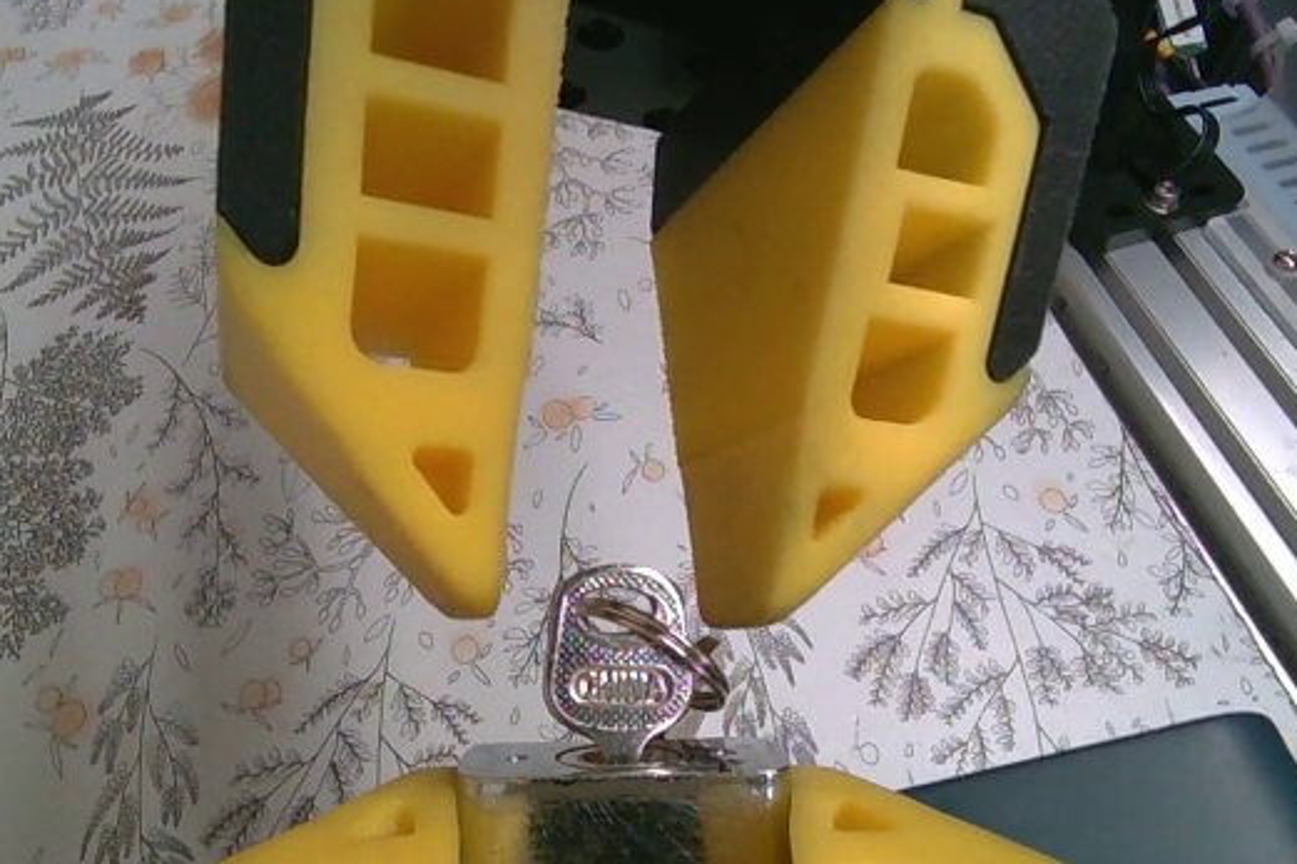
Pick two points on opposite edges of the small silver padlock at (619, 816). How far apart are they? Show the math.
True size ≈ 2.7 cm
Edge pixels: (462, 820), (785, 813)
Apparent size = √((785 − 462)² + (820 − 813)²) = 323 px
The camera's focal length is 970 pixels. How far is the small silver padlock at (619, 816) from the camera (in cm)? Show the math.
Distance = focal length × true size / apparent size = 970 × 2.7 / 323 = 8.1 cm
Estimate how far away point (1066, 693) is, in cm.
29.3
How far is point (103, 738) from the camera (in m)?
0.31
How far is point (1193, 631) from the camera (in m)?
0.30
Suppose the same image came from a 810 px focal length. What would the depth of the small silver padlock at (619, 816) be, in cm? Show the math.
Distance = focal length × true size / apparent size = 810 × 2.7 / 323 = 6.8 cm
